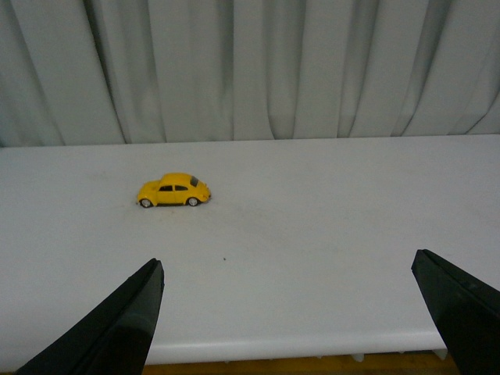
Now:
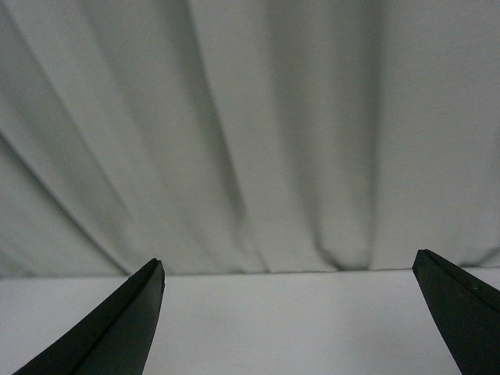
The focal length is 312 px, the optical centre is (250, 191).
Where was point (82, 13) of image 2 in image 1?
out of view
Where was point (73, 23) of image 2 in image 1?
out of view
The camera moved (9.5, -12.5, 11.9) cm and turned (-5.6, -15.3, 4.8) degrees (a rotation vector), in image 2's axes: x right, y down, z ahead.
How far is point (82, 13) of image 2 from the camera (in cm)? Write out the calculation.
In image 1: out of view, so can't triangulate
Depth ≈ 21.5 cm
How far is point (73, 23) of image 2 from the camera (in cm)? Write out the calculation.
In image 1: out of view, so can't triangulate
Depth ≈ 21.9 cm
